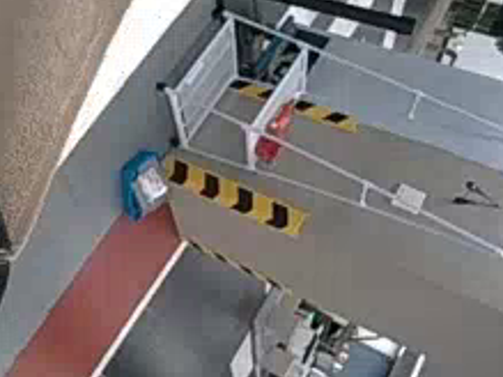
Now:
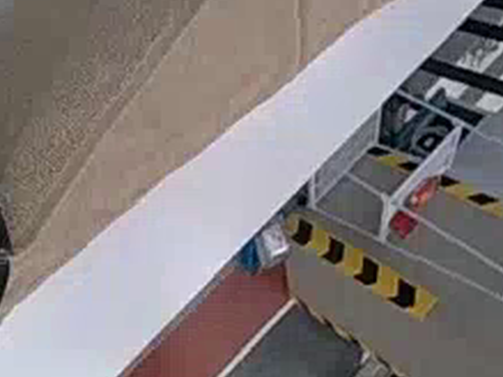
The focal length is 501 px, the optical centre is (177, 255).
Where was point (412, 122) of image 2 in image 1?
[267, 52]
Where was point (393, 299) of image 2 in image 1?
[270, 222]
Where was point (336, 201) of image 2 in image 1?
[206, 137]
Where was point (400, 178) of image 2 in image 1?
[259, 106]
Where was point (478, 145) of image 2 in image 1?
[327, 68]
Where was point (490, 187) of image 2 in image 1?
[341, 105]
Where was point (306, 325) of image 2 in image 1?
[203, 264]
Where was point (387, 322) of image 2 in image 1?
[269, 246]
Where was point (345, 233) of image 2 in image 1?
[218, 167]
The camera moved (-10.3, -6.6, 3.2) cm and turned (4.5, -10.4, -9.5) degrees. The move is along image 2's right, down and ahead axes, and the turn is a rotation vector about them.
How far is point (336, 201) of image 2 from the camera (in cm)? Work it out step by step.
In image 1: (206, 137)
Lens distortion: small
Corrected for the turn = (206, 137) rotated by (-4.5, 10.4, 9.5) degrees = (314, 189)
Shift in x = 314 − 336 = -22 px
Pixels from centre = 314 − 177 = 137 px
Depth = (focal length × move right − pixels from centre × move ahead) ÷ shift = (501 × (-10.3) − 137 × 3.2) ÷ (-22) = (-5160.3 − 438.4) ÷ (-22) = -5598.7 ÷ (-22) = 254.5 cm
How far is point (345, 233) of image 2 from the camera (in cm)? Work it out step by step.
In image 1: (218, 167)
Lens distortion: small
Corrected for the turn = (218, 167) rotated by (-4.5, 10.4, 9.5) degrees = (322, 220)
Shift in x = 322 − 345 = -23 px
Pixels from centre = 322 − 177 = 145 px
Depth = (focal length × move right − pixels from centre × move ahead) ÷ shift = (501 × (-10.3) − 145 × 3.2) ÷ (-23) = (-5160.3 − 464) ÷ (-23) = -5624.3 ÷ (-23) = 244.5 cm
